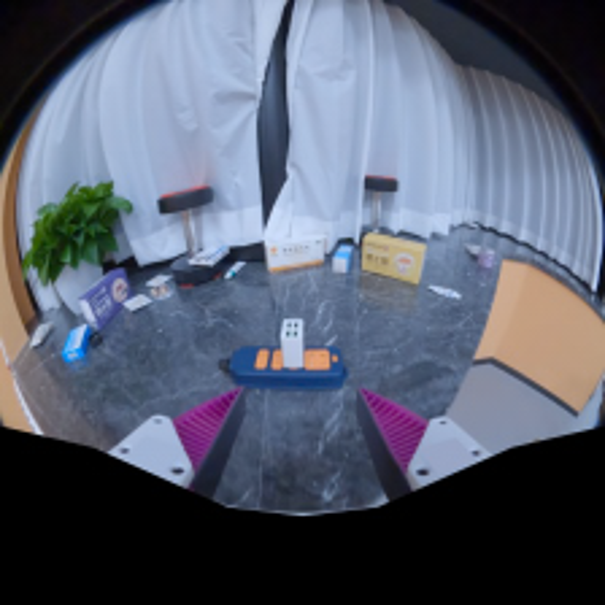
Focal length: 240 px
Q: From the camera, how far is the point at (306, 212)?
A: The depth is 0.682 metres.
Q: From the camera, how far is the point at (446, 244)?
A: The depth is 0.921 metres.
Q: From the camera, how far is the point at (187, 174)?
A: The depth is 0.560 metres.
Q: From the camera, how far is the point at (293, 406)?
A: The depth is 0.298 metres.
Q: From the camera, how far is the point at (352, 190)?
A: The depth is 0.730 metres.
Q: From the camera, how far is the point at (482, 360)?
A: The depth is 1.346 metres.
